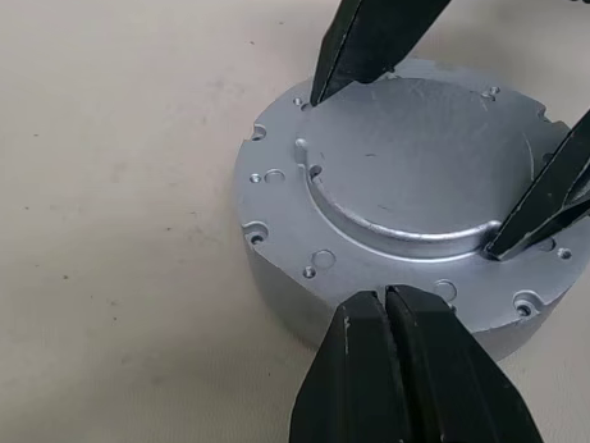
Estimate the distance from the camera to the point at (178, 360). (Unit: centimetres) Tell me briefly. Approximately 13.1 centimeters.
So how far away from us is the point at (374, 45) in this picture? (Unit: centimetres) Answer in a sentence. That's 14.3 centimeters.
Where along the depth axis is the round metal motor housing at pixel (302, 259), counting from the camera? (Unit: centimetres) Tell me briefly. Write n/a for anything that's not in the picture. Estimated at 11.6 centimeters.
